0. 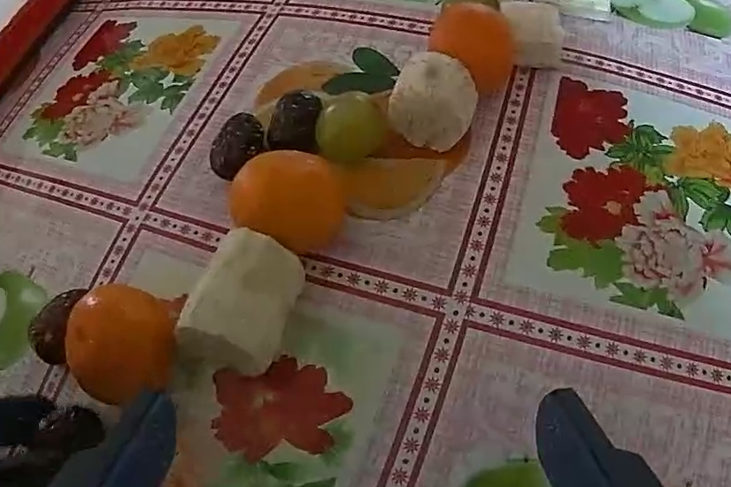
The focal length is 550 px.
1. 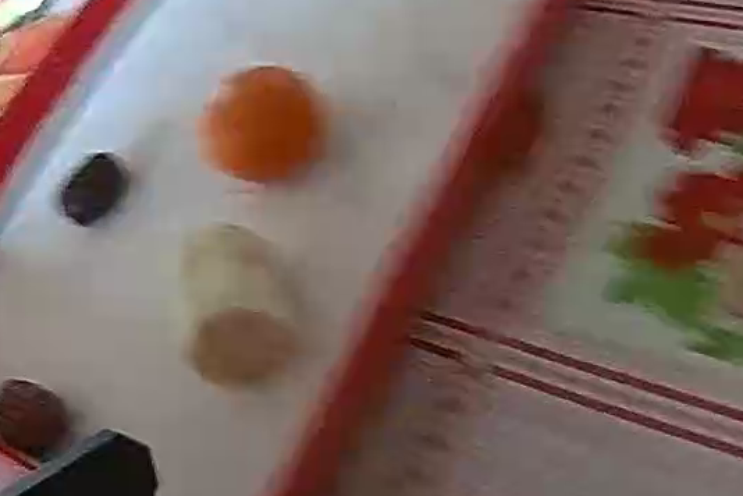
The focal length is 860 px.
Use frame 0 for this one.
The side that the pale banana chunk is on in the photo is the left.
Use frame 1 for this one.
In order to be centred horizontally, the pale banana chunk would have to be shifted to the right.
